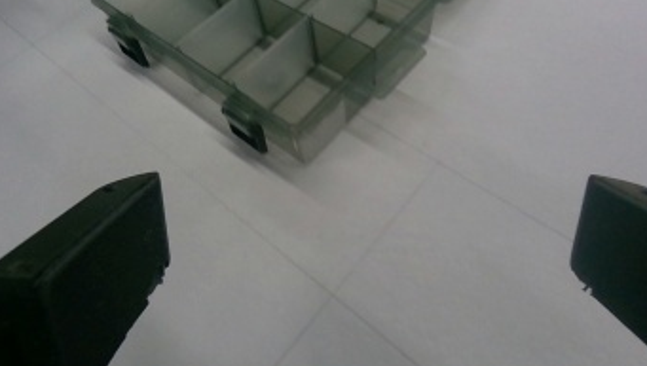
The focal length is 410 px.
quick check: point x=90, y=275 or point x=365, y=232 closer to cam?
That's point x=90, y=275.
